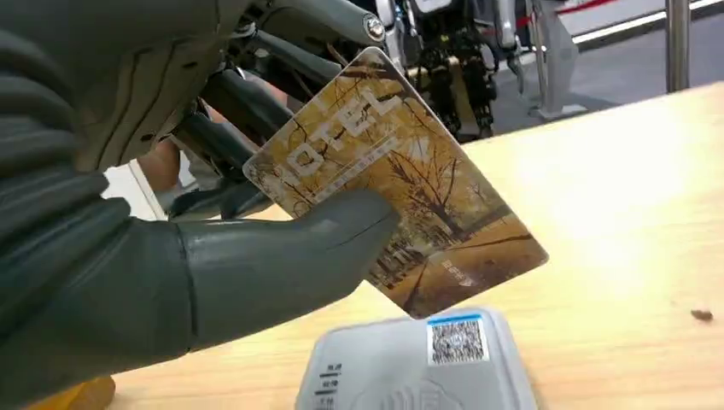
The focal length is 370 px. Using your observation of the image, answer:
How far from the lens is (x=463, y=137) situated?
2071 mm
